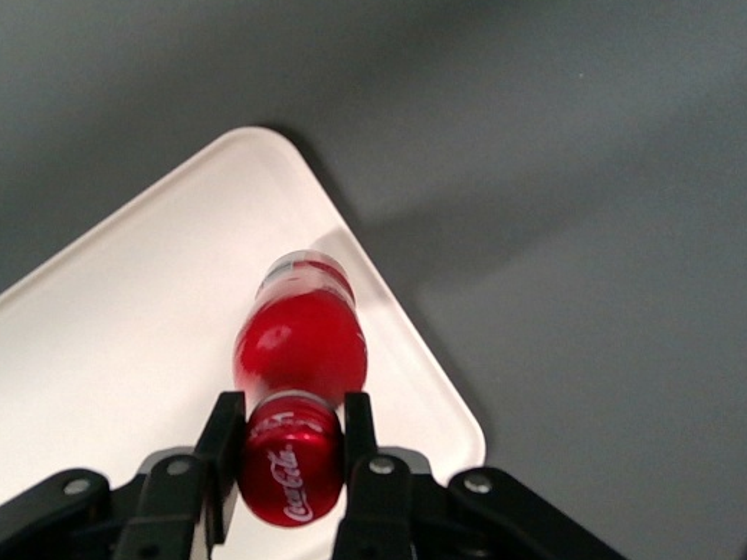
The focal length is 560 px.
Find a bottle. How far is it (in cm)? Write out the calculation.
Location: (301, 346)
Opposite edges: (238, 388), (360, 388)
Size in pixels = 360 - 238 = 122 px
Actual size ~ 3.9 cm
Distance = focal length * actual size / size in pixels = 560 * 3.9 / 122 = 17.9 cm
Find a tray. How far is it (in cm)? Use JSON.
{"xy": [92, 367], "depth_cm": 36.5}
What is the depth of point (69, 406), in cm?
37.1
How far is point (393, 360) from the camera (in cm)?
34.9
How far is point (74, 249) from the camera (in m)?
0.355
